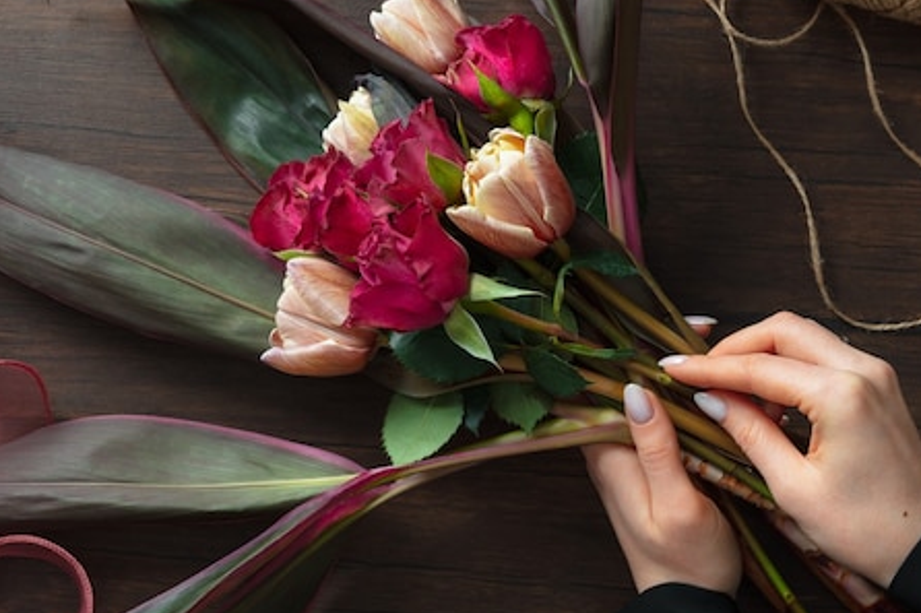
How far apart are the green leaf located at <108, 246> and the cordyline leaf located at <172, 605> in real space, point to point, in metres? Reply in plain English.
0.218 m or so.

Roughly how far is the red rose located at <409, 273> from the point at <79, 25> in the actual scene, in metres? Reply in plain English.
My estimate is 0.340 m.

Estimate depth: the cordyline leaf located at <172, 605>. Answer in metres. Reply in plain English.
Its depth is about 0.992 m.

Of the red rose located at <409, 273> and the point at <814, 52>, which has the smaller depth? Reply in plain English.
Going with the red rose located at <409, 273>.

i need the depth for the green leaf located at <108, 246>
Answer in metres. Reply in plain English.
Looks like 1.085 m.

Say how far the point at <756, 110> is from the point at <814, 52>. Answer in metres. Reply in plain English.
Around 0.051 m.

